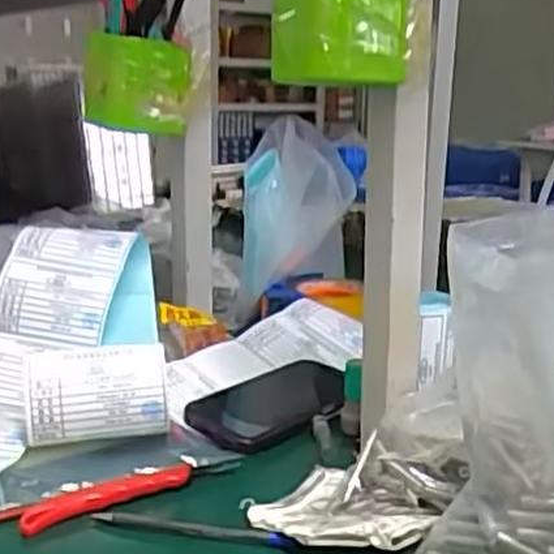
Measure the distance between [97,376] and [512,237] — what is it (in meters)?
0.326

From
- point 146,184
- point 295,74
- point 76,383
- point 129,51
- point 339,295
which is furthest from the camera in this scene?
point 146,184

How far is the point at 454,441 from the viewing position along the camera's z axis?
0.550 meters

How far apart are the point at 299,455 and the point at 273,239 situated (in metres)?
0.305

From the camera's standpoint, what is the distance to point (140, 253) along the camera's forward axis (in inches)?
32.83

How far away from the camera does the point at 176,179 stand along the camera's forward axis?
208.4 centimetres

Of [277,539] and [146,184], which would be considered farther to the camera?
[146,184]

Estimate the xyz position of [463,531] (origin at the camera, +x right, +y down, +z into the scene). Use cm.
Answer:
(10.8, 14.8, 48.1)

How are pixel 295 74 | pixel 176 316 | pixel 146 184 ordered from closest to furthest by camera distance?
pixel 295 74 < pixel 176 316 < pixel 146 184

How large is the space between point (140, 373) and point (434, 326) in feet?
0.812

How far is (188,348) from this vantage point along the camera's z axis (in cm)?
84.0

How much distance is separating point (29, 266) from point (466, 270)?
46.0 cm

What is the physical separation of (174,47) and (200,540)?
1.481 ft

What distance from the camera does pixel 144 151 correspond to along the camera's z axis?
2.073 meters

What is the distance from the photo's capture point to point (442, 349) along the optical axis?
0.717 meters

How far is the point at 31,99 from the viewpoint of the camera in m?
2.342

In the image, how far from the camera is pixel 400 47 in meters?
0.533

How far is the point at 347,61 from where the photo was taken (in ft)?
1.663

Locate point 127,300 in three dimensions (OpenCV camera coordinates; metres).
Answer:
(-0.148, 0.023, 0.839)

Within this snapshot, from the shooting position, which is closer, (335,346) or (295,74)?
(295,74)

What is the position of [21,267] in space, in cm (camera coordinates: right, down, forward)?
(-23.4, -0.8, 78.7)

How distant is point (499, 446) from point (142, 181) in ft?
5.865

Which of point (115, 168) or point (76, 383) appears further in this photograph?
point (115, 168)
